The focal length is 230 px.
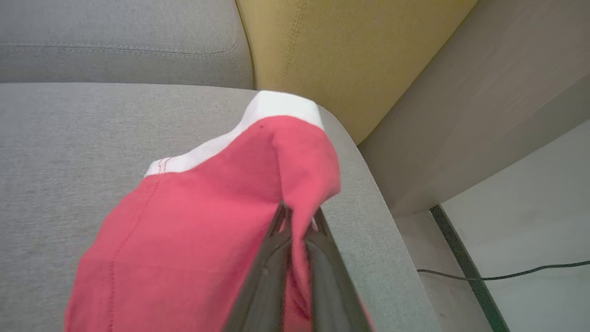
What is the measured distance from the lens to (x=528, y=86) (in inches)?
12.22

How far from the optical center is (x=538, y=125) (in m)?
0.35

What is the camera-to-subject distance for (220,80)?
1.275ft

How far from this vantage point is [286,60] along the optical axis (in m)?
0.36

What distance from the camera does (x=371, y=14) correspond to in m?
0.30

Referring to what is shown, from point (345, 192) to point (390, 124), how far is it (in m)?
0.37

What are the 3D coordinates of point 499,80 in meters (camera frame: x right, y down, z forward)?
(0.319, -0.162, 0.341)

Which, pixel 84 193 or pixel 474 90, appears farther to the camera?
pixel 474 90

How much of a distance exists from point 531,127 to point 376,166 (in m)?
0.31

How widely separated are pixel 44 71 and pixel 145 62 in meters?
0.13

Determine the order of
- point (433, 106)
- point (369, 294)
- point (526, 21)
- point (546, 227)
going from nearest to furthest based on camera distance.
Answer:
point (369, 294) < point (526, 21) < point (433, 106) < point (546, 227)

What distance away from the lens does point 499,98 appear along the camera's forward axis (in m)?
0.34

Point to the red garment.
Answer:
[208, 221]

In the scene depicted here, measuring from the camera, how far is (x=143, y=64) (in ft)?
1.07

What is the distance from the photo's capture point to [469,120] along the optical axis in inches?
15.36

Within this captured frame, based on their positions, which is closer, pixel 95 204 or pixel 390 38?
pixel 95 204

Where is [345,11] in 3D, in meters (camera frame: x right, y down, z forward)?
(0.066, -0.227, 0.293)

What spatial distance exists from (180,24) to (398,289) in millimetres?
485
